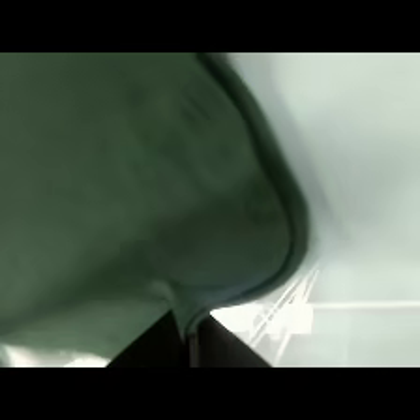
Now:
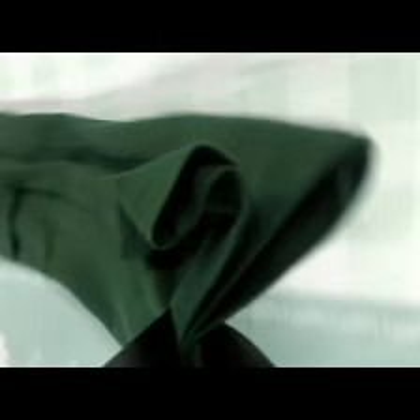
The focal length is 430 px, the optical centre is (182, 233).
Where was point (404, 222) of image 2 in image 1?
out of view
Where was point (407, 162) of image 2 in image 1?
out of view
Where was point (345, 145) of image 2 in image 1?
out of view
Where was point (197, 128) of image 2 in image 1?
out of view
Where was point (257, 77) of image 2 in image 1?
out of view
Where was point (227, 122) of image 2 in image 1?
out of view
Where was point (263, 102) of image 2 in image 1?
out of view
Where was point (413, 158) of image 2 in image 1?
out of view
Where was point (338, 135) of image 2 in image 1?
out of view
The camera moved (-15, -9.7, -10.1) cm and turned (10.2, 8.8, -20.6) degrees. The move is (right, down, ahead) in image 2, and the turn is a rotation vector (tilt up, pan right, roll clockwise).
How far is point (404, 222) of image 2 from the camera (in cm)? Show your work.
Match in image 1: out of view, so can't triangulate
Depth by eye: about 27.4 cm
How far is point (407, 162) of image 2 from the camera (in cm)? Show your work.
Match in image 1: out of view, so can't triangulate
Depth by eye: about 26.6 cm
